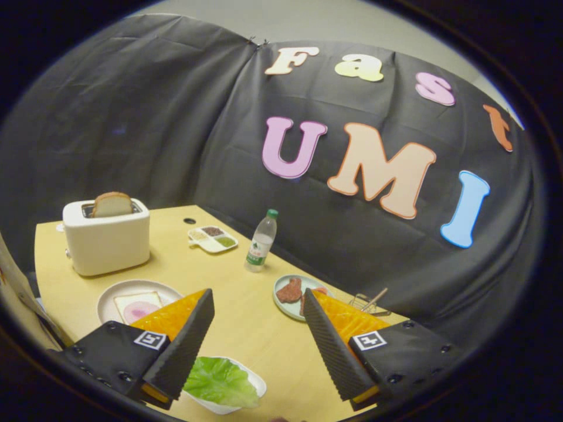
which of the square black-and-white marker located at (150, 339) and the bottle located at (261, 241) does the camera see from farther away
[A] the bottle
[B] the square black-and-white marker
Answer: [A] the bottle
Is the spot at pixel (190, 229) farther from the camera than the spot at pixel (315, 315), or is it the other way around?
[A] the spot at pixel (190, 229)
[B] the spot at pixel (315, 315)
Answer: [A] the spot at pixel (190, 229)
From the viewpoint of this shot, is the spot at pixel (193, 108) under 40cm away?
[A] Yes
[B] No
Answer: [B] No
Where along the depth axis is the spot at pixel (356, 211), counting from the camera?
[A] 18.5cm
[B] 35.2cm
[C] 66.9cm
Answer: [C] 66.9cm
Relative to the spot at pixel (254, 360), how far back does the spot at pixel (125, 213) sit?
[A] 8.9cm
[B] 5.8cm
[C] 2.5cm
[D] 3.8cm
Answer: [B] 5.8cm
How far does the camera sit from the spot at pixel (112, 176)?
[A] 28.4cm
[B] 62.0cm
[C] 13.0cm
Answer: [B] 62.0cm
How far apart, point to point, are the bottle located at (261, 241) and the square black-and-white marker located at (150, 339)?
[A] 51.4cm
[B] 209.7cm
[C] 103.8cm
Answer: [A] 51.4cm
